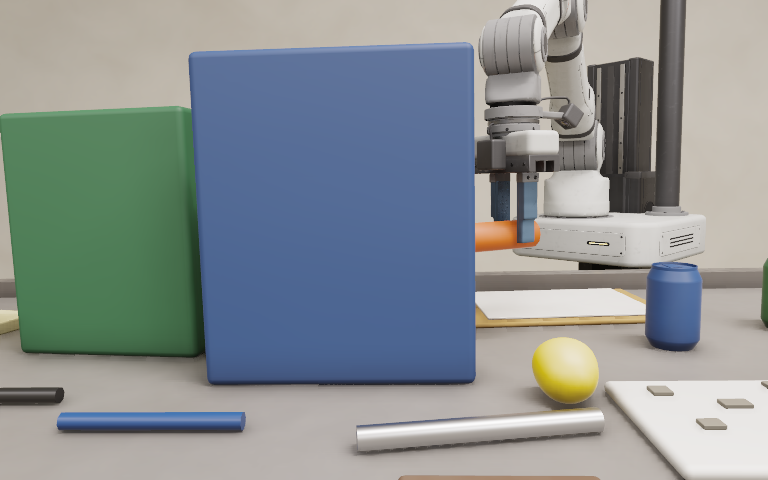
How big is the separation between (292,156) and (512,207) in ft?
8.70

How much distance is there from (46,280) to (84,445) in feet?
1.03

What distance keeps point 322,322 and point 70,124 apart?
1.281 ft

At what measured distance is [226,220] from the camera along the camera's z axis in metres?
0.57

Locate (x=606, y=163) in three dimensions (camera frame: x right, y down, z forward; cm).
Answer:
(55.6, -19.1, 142.8)

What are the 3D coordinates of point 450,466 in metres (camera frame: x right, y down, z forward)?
(0.049, 0.167, 0.421)

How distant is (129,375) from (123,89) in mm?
2905

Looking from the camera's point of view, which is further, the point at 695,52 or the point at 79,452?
the point at 695,52

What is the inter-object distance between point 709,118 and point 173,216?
3.09m

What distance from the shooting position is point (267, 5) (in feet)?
9.96

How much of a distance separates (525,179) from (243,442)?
42.3 cm

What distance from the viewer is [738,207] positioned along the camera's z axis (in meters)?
3.04

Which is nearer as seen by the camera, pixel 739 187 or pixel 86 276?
pixel 86 276

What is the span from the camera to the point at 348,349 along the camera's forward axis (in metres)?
0.58

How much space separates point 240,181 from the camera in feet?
1.86

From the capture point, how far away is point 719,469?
1.276 ft

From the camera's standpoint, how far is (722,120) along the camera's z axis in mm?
2989

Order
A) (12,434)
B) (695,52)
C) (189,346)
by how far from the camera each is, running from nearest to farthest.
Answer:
(12,434), (189,346), (695,52)

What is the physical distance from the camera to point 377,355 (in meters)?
0.58

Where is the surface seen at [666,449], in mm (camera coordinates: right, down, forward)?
(207, 154, 420)

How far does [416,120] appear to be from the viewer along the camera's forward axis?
552 mm

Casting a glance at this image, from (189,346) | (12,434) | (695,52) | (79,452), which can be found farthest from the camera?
(695,52)
